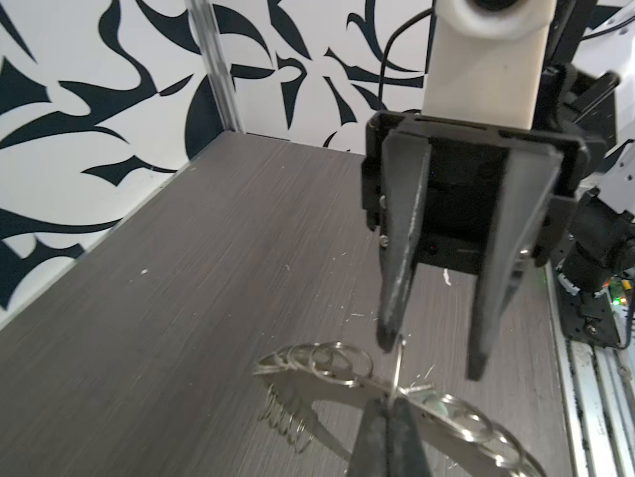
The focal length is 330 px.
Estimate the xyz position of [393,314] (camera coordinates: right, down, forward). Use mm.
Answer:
(26, 23, 105)

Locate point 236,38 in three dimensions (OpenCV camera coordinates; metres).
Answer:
(-0.166, -0.410, 0.763)

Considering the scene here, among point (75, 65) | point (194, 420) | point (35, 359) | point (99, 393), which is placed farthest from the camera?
point (75, 65)

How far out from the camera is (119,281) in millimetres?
556

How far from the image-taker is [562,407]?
33.5 cm

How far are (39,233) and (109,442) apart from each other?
329mm

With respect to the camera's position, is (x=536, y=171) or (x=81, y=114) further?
(x=81, y=114)

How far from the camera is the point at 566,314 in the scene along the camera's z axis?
39.8cm

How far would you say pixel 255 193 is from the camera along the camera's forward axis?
2.206ft

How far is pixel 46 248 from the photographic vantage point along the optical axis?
1.937 ft

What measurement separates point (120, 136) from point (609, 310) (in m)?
0.833

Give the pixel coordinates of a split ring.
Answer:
[397, 370]

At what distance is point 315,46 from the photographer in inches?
27.49

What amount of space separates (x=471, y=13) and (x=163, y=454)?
443mm

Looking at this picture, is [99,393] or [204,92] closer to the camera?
[99,393]

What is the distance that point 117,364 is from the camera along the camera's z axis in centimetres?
46.2

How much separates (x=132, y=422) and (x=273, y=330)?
6.53 inches

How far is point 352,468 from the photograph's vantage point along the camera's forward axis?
6.9cm
